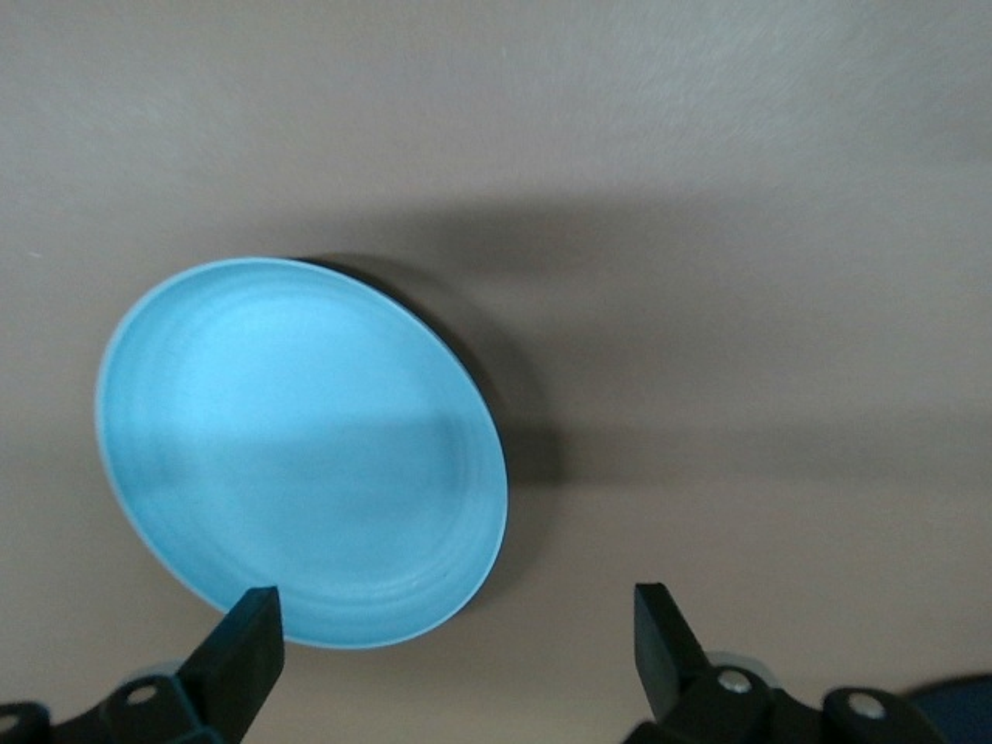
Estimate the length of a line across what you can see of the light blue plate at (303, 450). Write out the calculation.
True size: about 20.4 cm
Edges: (100, 366), (502, 535)
Size in pixels = sqrt((502 - 100)^2 + (535 - 366)^2) = 436 px
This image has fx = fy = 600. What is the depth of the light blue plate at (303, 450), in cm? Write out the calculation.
Distance = focal length * true size / size in pixels = 600 * 20.4 / 436 = 28.1 cm
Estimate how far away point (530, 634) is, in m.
0.31
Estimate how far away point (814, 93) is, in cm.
20.5
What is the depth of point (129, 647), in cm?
36.9
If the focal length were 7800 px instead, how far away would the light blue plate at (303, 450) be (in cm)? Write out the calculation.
Distance = focal length * true size / size in pixels = 7800 * 20.4 / 436 = 365.0 cm
